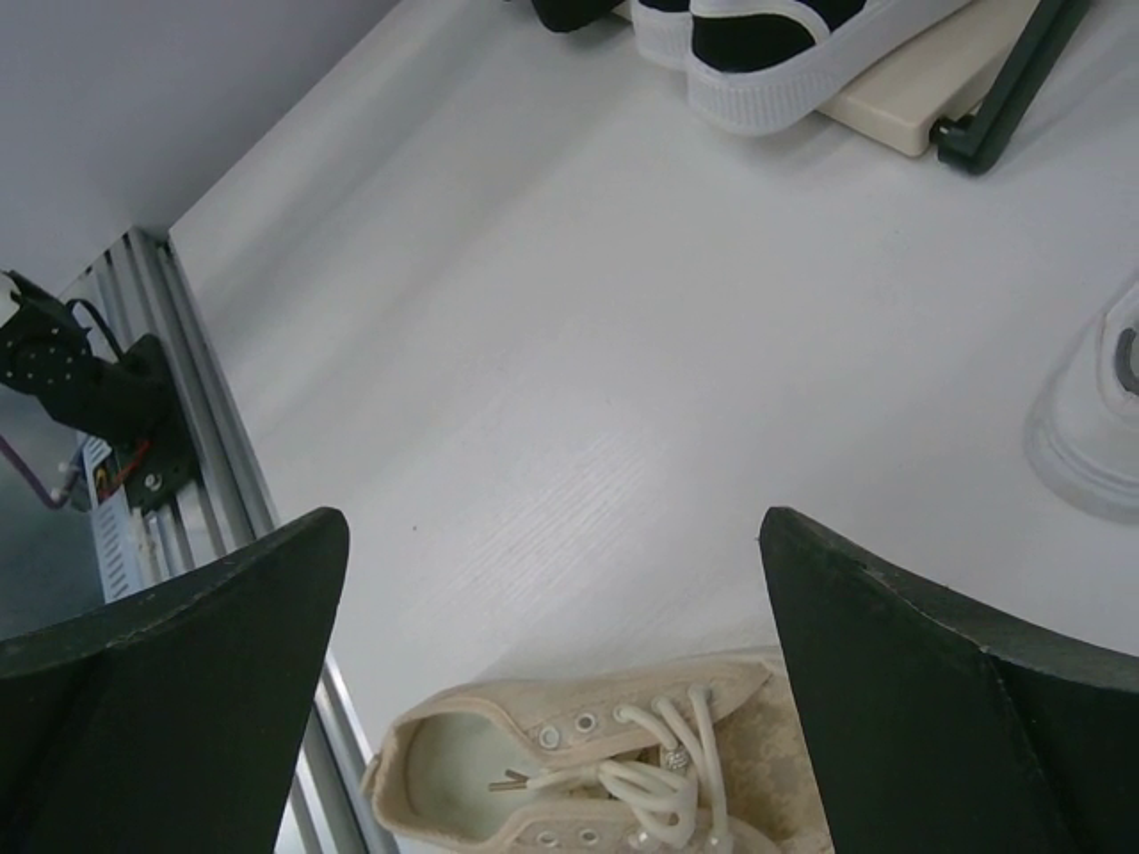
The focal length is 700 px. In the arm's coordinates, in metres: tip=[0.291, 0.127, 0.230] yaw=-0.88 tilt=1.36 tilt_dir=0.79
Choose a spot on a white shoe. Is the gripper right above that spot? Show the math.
White shoe: at (1081, 443)
Going straight down, the gripper lands at: (722, 653)
Gap right in the picture ≈ 0.148 m
Gap up in the picture ≈ 0.069 m
Picture right, in the arm's axes = (cos(yaw), sin(yaw)) = (cos(-0.88), sin(-0.88)) = (0.637, -0.771)
Picture up, in the arm's axes = (-sin(yaw), cos(yaw)) = (0.771, 0.637)
Move = gap right * picture right + gap up * picture up = 0.148 * (0.637, -0.771) + 0.069 * (0.771, 0.637) = (0.147, -0.070) m
Target = tip + move = (0.291, 0.127) + (0.147, -0.070) = (0.438, 0.057) m
Length of the move = sqrt(0.147^2 + (-0.070)^2) = 0.163 m
Lined up (within 0.02 m)? 0.163 >= 0.02, so no
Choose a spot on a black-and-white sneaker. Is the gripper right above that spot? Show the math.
Black-and-white sneaker: at (769, 61)
Going straight down, the gripper lands at: (722, 653)
Gap right in the picture ≈ 0.062 m
Gap up in the picture ≈ 0.294 m
Picture right, in the arm's axes = (cos(yaw), sin(yaw)) = (cos(-0.88), sin(-0.88)) = (0.637, -0.771)
Picture up, in the arm's axes = (-sin(yaw), cos(yaw)) = (0.771, 0.637)
Move = gap right * picture right + gap up * picture up = 0.062 * (0.637, -0.771) + 0.294 * (0.771, 0.637) = (0.266, 0.139) m
Target = tip + move = (0.291, 0.127) + (0.266, 0.139) = (0.557, 0.266) m
Length of the move = sqrt(0.266^2 + 0.139^2) = 0.300 m
Lined up (within 0.02 m)? 0.300 >= 0.02, so no
